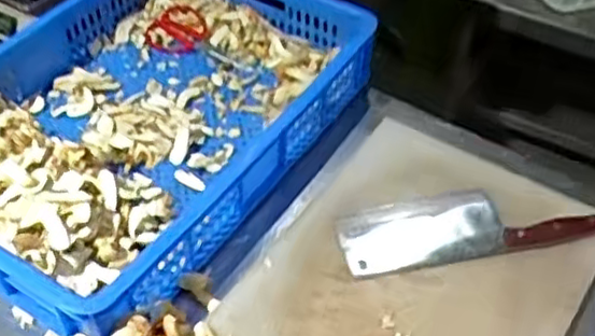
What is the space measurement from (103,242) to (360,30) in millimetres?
457

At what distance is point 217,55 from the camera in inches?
41.67

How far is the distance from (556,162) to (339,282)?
1149mm

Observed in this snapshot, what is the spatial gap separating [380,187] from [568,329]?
26.8cm

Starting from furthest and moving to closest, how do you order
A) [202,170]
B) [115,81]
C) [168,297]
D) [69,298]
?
[115,81] → [202,170] → [168,297] → [69,298]

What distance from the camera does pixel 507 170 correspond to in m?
0.921

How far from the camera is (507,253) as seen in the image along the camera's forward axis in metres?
0.795

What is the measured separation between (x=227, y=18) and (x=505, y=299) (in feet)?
1.910

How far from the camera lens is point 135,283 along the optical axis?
0.746 metres

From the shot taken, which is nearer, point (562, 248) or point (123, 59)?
point (562, 248)

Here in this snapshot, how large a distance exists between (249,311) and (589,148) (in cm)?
128.2

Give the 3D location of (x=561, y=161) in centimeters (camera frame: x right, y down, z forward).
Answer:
(64.4, -1.7, 176.0)

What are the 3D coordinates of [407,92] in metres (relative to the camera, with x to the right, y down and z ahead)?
(0.294, -0.204, 1.918)

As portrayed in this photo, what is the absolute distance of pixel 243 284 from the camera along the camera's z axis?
786mm

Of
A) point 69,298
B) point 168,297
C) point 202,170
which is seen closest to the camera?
point 69,298

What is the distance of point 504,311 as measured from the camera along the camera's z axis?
2.497ft

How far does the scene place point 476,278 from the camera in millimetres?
777

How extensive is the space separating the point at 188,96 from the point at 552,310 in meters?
0.544

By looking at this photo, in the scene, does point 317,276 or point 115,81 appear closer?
point 317,276

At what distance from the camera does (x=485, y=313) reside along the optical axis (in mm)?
758

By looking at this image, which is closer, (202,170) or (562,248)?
(562,248)

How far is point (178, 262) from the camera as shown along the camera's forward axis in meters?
0.795

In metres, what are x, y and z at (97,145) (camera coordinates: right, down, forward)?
(-0.255, -0.028, 0.896)
